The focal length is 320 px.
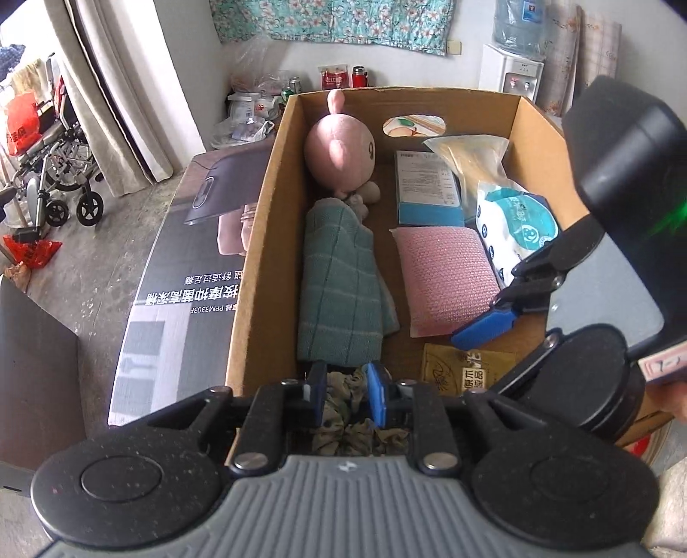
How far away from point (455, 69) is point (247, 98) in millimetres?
1219

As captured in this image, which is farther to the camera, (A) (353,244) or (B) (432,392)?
(A) (353,244)

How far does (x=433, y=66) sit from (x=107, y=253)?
1.950 meters

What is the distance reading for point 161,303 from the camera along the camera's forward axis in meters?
0.375

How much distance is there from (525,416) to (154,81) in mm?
1739

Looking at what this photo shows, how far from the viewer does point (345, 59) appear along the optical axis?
150.3 centimetres

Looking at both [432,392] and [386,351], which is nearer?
[432,392]

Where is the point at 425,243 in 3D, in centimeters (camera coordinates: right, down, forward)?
(7.1, -4.8, 28.5)

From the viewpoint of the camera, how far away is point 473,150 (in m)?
0.331

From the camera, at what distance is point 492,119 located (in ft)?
1.087

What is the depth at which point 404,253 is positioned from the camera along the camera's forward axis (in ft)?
0.930

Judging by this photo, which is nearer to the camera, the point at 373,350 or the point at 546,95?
the point at 373,350

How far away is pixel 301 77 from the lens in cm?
161.3

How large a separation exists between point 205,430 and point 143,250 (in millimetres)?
1263

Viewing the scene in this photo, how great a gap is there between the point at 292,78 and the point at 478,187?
175.5cm

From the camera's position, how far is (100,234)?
1174mm

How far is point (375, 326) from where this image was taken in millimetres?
254

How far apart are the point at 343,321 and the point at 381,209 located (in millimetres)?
159

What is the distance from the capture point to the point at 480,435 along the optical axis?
7.1 centimetres

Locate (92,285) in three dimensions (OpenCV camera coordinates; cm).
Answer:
(-102.9, -4.1, 100.3)

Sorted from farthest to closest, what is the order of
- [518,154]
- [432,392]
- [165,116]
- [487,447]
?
[165,116] > [518,154] > [432,392] > [487,447]

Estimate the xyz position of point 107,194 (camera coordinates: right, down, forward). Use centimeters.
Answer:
(-133.3, -56.0, 135.9)

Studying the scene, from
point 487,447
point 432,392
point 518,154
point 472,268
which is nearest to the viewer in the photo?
point 487,447
